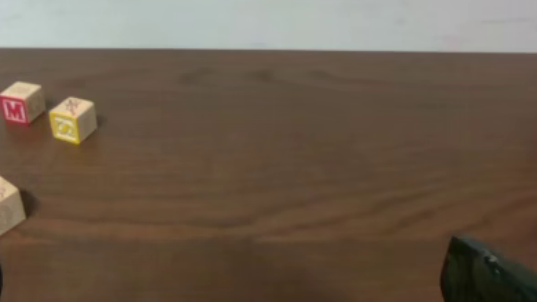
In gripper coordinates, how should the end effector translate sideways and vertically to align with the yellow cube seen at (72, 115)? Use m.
left 0.131 meters / down 0.100 meters

